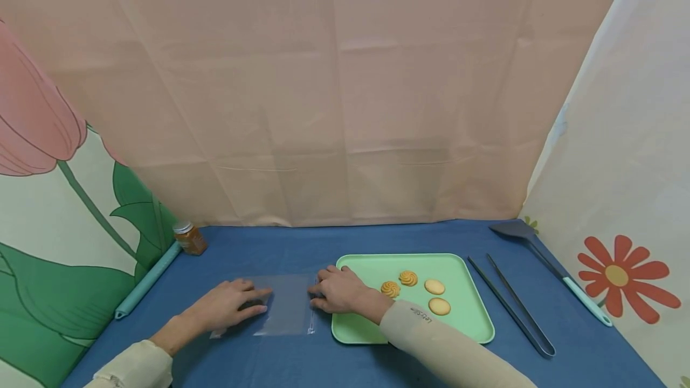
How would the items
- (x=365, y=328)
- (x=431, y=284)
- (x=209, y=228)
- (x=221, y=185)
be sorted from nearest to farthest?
(x=365, y=328)
(x=431, y=284)
(x=221, y=185)
(x=209, y=228)

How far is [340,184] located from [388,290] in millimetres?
296

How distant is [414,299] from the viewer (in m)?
0.548

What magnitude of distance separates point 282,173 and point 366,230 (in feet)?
0.998

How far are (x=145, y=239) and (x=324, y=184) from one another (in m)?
0.479

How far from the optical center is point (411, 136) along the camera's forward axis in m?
0.556

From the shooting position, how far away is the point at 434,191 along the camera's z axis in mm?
671

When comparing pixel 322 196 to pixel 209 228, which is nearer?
pixel 322 196

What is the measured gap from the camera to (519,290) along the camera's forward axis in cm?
55.2

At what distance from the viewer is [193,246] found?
0.673 m

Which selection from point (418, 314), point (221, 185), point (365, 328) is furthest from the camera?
point (221, 185)

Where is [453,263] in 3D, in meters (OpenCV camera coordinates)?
(0.253, 0.188, 0.622)

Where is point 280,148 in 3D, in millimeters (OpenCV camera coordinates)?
(-156, -113, 580)

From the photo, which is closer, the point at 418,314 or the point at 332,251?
the point at 418,314

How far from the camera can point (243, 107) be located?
51.5 centimetres

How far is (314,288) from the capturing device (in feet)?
1.731

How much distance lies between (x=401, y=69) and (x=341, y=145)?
203 millimetres

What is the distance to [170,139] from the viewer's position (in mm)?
571

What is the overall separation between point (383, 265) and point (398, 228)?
17.5 cm

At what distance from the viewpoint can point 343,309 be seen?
463mm

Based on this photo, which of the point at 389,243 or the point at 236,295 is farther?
the point at 389,243

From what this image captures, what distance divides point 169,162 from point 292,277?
0.428m

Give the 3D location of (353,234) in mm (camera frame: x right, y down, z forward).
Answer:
(12, 130, 740)
